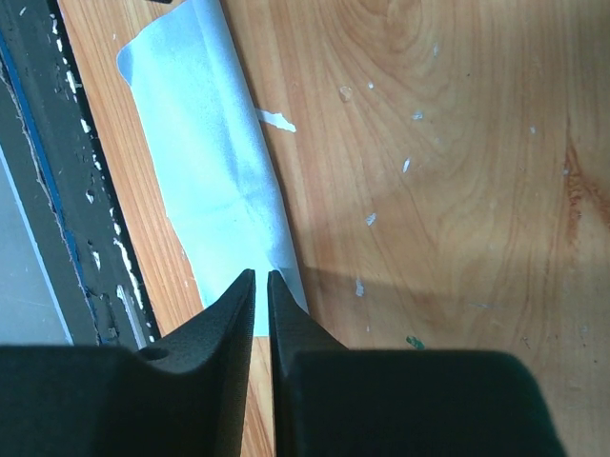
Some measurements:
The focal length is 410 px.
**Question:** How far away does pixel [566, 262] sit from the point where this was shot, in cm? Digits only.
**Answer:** 10.6

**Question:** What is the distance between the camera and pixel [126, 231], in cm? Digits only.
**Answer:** 22.2

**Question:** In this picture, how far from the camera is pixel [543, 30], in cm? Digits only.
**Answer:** 9.3

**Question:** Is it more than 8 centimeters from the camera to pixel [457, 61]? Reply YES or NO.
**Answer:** YES

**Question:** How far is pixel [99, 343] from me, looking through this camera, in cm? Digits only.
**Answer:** 28.1

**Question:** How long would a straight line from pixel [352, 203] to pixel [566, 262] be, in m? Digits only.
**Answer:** 0.060

